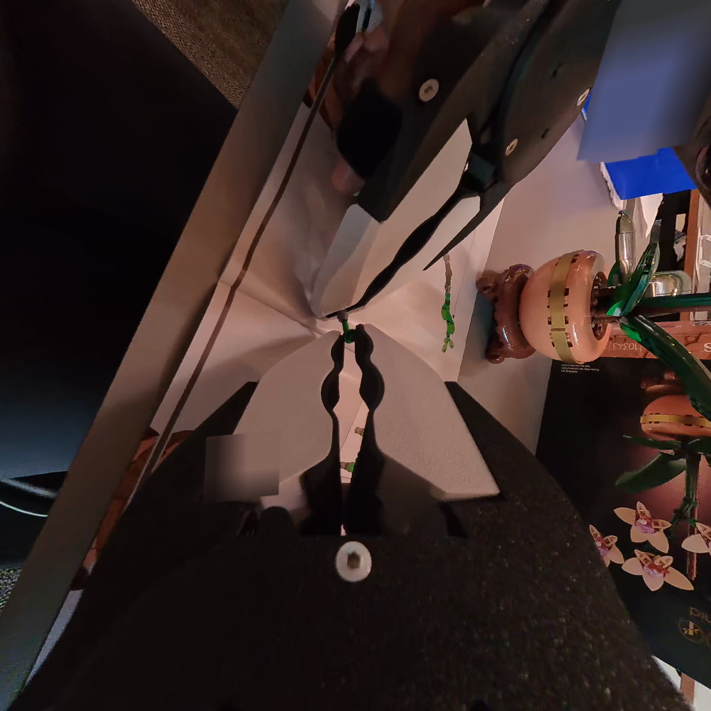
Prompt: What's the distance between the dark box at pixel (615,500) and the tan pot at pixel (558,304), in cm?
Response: 20.3

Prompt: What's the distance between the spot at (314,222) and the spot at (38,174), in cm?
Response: 17.1

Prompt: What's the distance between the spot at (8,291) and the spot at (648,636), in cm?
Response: 49.6

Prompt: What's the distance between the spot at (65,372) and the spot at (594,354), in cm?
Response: 36.1

